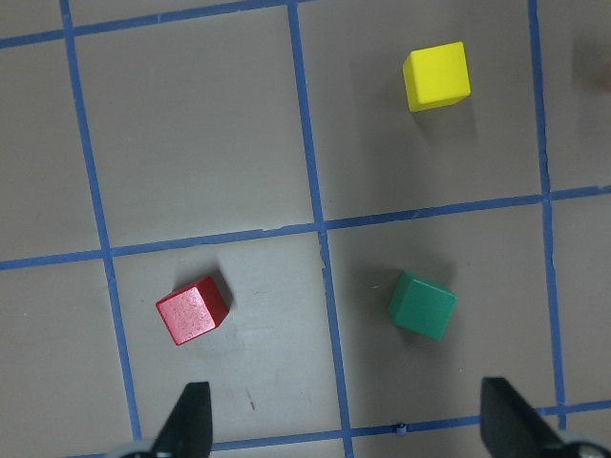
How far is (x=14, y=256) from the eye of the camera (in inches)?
19.59

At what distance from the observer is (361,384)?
0.499 m

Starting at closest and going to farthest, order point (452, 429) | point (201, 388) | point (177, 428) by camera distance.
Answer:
point (177, 428), point (201, 388), point (452, 429)

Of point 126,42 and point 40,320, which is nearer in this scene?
point 126,42

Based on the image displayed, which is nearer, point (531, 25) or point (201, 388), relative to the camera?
point (201, 388)

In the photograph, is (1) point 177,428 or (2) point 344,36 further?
(2) point 344,36

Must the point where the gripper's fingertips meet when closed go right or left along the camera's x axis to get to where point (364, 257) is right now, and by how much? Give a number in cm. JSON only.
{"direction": "right", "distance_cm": 4.9}

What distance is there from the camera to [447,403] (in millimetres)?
498

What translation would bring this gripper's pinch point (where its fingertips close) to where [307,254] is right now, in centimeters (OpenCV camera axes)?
(-1.3, -3.2, 32.6)

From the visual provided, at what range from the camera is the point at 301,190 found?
18.89 inches

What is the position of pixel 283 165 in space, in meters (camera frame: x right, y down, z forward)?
(-0.027, -0.070, 0.478)

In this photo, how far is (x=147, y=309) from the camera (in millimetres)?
499

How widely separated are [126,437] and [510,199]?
0.510 meters

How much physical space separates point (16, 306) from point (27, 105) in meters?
0.226

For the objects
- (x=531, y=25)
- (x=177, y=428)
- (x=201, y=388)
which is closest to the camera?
(x=177, y=428)

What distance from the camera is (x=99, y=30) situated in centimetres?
47.0

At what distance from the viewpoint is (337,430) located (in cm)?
50.5

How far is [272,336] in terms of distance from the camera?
497 millimetres

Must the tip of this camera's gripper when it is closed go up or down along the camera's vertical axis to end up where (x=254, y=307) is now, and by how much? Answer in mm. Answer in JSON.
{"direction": "down", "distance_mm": 29}

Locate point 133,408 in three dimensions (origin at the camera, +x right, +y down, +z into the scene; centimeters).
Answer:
(-20.2, 20.6, 51.1)

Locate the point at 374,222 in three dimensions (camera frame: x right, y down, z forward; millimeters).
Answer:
(72, -9, 480)

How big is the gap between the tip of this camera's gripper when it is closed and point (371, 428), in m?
0.385

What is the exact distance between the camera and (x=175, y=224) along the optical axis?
1.602 feet

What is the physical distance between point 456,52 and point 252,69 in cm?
20.5

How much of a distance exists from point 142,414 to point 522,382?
17.04 inches

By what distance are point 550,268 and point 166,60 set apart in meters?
0.469

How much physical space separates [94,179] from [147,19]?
0.592 feet
